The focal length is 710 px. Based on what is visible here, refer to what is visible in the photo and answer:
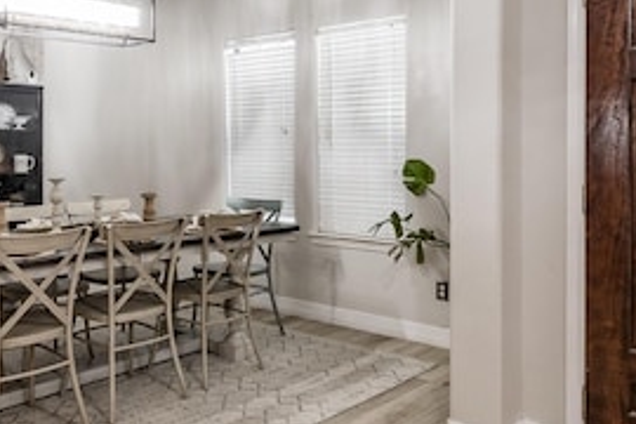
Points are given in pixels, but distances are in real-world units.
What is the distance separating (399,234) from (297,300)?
1.18 meters

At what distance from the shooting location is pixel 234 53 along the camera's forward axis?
5813 millimetres

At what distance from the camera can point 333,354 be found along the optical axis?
15.0 feet

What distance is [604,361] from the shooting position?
3.04 metres

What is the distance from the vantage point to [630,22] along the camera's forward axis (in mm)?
2826

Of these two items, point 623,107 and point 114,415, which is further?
point 114,415

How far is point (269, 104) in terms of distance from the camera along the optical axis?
5.64 metres

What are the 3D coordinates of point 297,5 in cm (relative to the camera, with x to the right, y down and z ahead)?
(-17, -161, 536)

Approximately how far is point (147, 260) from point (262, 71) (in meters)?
2.45

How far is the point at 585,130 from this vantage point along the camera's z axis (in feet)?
9.78

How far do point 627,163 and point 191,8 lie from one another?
13.8ft

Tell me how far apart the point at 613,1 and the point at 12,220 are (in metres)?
3.54

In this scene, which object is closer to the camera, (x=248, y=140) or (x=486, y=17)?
(x=486, y=17)

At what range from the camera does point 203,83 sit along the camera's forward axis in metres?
6.01

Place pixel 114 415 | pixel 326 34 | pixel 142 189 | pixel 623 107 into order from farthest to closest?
1. pixel 142 189
2. pixel 326 34
3. pixel 114 415
4. pixel 623 107

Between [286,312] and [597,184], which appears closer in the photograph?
[597,184]

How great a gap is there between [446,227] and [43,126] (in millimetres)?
3150

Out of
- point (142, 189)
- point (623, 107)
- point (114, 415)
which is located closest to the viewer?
point (623, 107)

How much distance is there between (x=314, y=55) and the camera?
209 inches

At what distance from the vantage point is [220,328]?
478 centimetres

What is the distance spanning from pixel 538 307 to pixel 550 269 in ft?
0.59

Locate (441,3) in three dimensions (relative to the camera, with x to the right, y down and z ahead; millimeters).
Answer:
(810, -1396, 4666)

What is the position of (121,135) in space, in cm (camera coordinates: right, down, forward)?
(-176, -69, 613)
